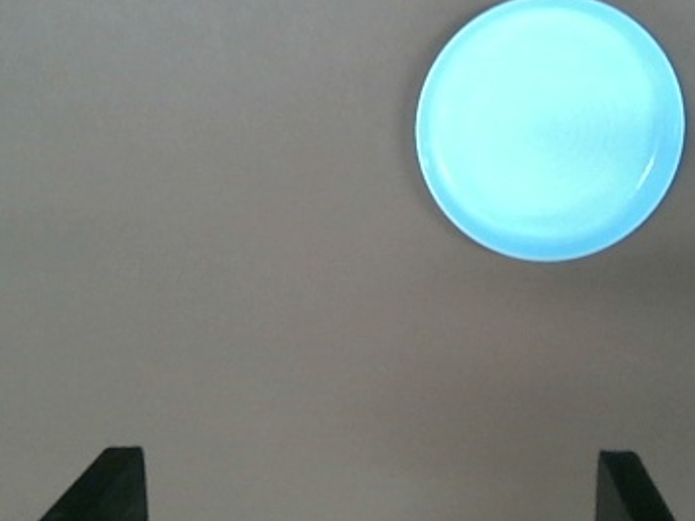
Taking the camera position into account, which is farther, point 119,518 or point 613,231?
point 613,231

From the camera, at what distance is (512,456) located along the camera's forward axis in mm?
602

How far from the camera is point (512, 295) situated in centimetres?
56.8

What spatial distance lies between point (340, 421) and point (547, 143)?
0.268m

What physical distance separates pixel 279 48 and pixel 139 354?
10.32 inches

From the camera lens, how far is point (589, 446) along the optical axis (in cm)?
59.1

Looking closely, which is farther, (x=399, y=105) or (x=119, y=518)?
(x=399, y=105)

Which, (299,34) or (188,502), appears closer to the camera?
(299,34)

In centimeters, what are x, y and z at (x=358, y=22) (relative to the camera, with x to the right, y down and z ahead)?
(0.8, -16.8, 53.1)

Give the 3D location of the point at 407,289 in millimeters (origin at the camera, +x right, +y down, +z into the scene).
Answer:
(46, 21, 577)

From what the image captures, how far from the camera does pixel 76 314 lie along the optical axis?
61.9cm

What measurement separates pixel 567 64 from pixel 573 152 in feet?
0.206

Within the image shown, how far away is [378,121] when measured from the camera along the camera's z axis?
0.548m

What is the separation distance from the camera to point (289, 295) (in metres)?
0.591

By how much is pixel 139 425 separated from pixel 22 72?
286 mm

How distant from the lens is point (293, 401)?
614mm

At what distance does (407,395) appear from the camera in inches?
23.62

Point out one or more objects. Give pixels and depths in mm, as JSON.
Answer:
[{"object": "blue plate", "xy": [551, 127], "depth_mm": 526}]
